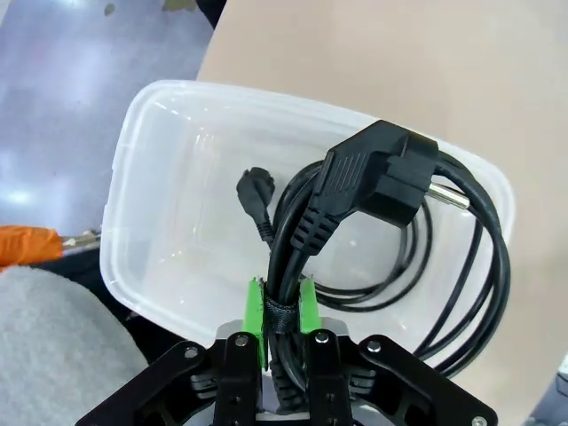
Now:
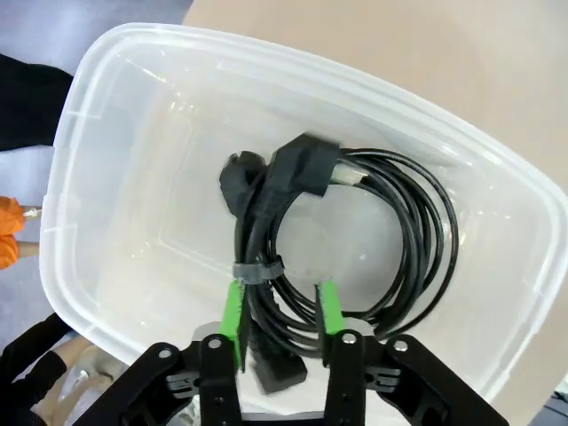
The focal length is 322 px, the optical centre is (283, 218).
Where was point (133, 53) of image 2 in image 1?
[166, 101]
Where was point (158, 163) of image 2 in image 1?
[189, 182]
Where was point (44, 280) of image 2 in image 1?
[104, 269]
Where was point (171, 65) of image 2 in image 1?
[194, 107]
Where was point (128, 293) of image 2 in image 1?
[169, 282]
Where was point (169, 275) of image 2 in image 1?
[201, 270]
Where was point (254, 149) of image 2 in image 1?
[261, 165]
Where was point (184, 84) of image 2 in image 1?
[205, 120]
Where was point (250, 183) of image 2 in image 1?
[257, 188]
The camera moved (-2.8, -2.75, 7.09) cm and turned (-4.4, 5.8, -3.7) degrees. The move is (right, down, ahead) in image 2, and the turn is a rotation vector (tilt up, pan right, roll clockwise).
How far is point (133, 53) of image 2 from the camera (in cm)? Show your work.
Same point in image 1: (166, 101)
Lens distortion: too large to triangulate
Depth ≈ 16.3 cm
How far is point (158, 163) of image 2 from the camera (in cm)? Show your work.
Same point in image 1: (189, 182)
Lens distortion: too large to triangulate
Depth ≈ 26.7 cm
